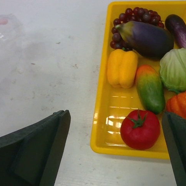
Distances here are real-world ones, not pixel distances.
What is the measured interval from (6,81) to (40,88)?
0.343 feet

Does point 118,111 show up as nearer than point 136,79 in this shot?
No

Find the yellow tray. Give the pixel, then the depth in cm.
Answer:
[100, 97], 35.5 cm

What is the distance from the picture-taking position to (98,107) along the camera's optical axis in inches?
13.71

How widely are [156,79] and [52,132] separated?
0.281 meters

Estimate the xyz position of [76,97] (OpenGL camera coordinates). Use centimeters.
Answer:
(-4.0, -1.2, -43.6)

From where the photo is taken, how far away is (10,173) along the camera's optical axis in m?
0.075

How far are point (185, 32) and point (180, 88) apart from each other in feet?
0.498

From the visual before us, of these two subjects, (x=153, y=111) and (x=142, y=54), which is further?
(x=142, y=54)

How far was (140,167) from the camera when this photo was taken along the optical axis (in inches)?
13.75

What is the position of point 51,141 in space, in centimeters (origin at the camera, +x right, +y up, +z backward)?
(-2.7, -3.2, -11.4)

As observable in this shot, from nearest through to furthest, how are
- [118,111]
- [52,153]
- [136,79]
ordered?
[52,153] → [136,79] → [118,111]

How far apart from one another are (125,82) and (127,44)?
0.093 meters

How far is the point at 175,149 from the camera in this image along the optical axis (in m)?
0.106

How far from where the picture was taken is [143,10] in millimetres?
395

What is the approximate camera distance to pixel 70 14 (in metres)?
0.529

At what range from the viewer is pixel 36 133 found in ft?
0.315

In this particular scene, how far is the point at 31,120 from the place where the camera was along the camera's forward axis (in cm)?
44.6

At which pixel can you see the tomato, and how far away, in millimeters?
(140, 129), 307 millimeters
